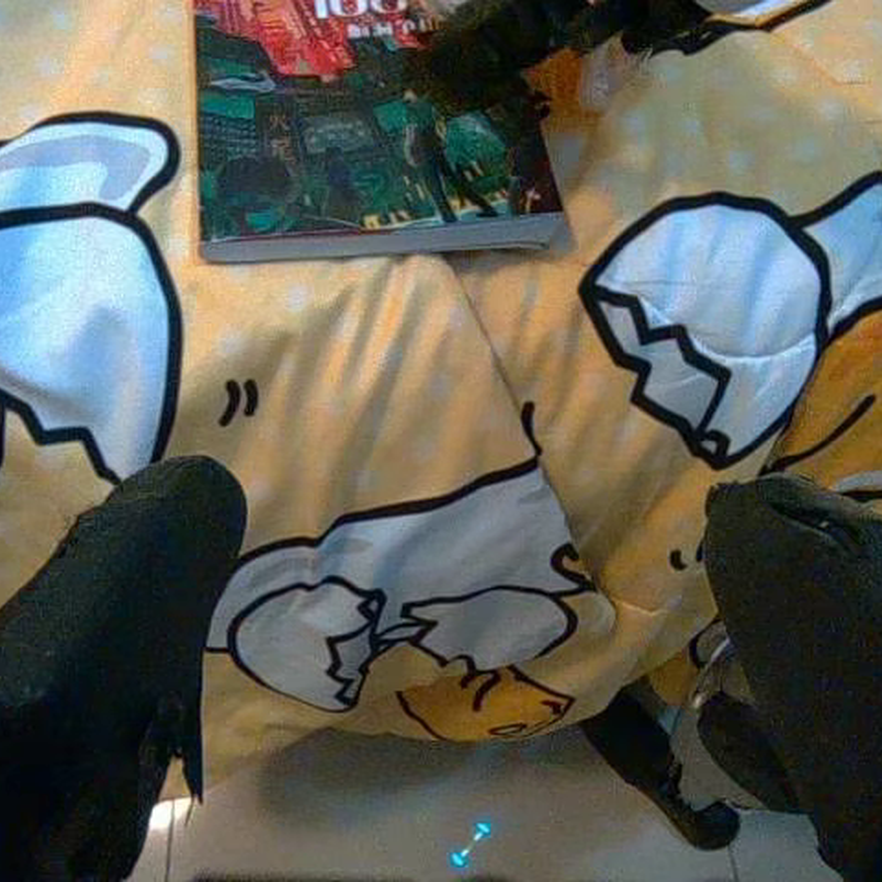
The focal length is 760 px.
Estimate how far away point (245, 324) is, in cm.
29.0
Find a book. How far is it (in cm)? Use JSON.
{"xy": [326, 160], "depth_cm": 30.1}
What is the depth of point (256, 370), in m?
0.296
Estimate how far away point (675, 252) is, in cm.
31.1
